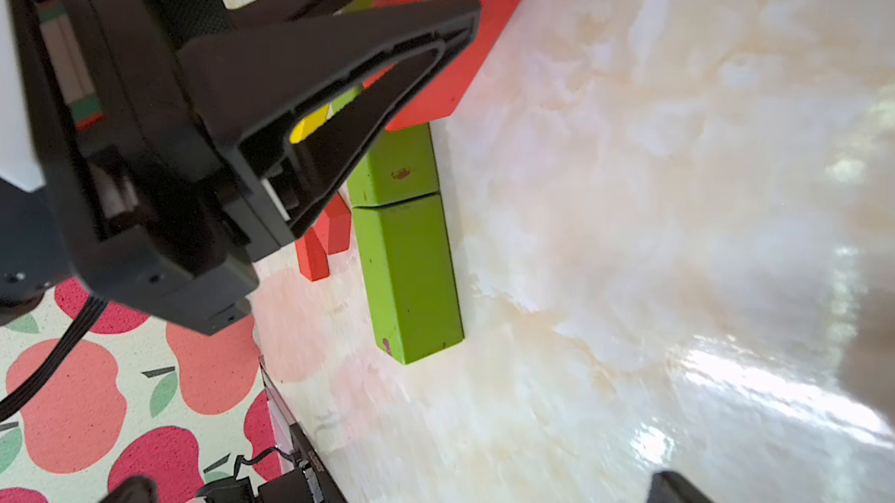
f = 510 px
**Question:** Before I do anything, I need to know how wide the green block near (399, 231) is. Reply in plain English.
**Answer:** 3.6 cm, roughly.

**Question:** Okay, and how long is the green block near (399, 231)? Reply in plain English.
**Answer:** Best guess, 5.9 cm.

